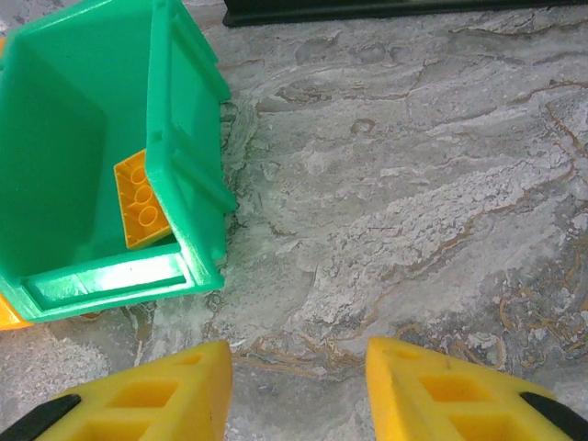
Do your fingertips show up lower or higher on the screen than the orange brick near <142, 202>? Lower.
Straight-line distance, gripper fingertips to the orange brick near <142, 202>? 16.7 centimeters.
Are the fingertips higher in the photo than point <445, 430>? Yes.
